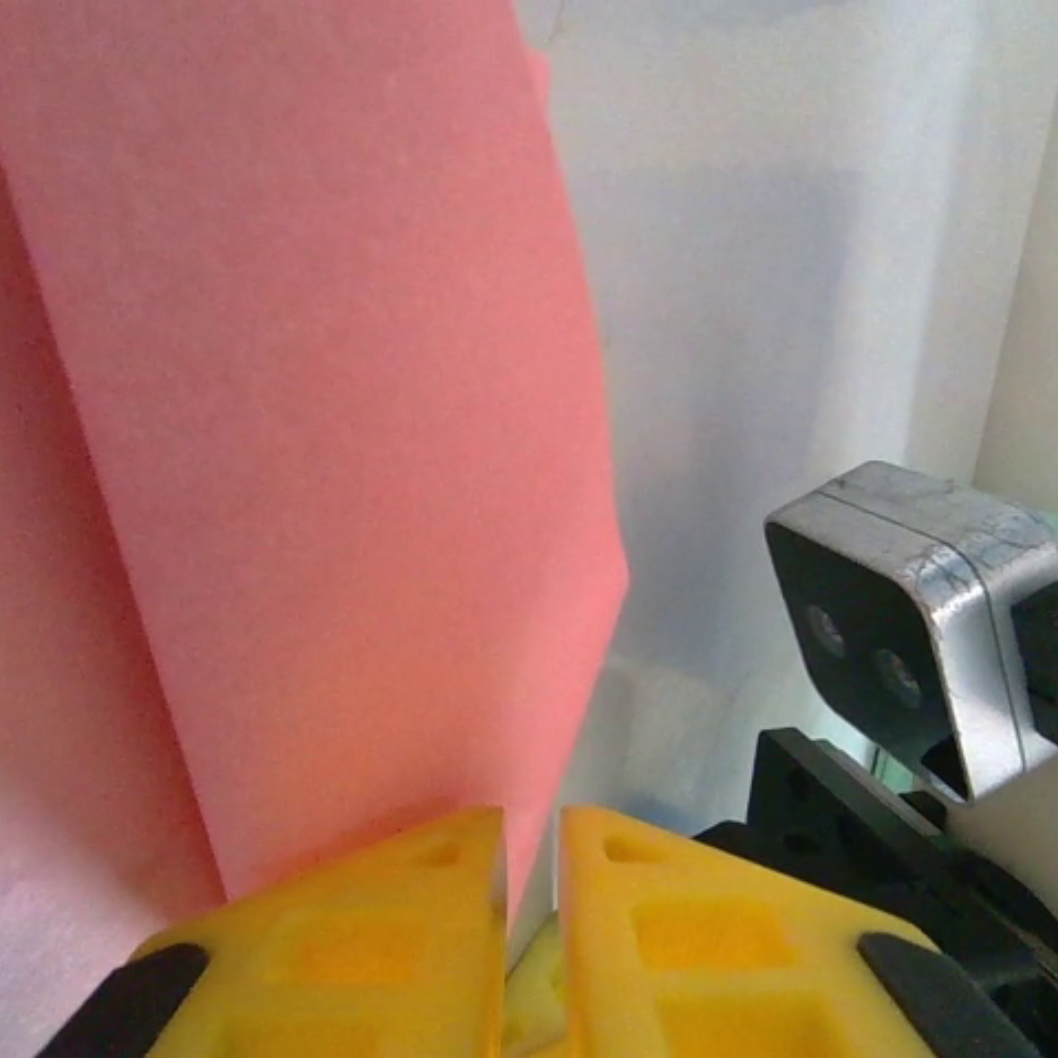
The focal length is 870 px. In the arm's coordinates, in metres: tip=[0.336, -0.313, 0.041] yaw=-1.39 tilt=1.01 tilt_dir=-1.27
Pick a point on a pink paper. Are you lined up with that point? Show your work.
Pink paper: pixel (298, 225)
Where the gripper would land, going straight down: (416, 801)
Gap right in the picture ~ -0.009 m
Gap up in the picture ~ 0.065 m
Picture right, in the arm's axes = (cos(yaw), sin(yaw)) = (cos(-1.39), sin(-1.39)) = (0.180, -0.984)
Picture up, in the arm's axes = (-sin(yaw), cos(yaw)) = (0.984, 0.180)
Move = gap right * picture right + gap up * picture up = -0.009 * (0.180, -0.984) + 0.065 * (0.984, 0.180) = (0.062, 0.021) m
New position = tip + move = (0.336, -0.313) + (0.062, 0.021) = (0.398, -0.292) m
Distance to move = sqrt(0.062**2 + 0.021**2) = 0.065 m
Lined up (within 0.02 m)? 0.065 >= 0.02, so no
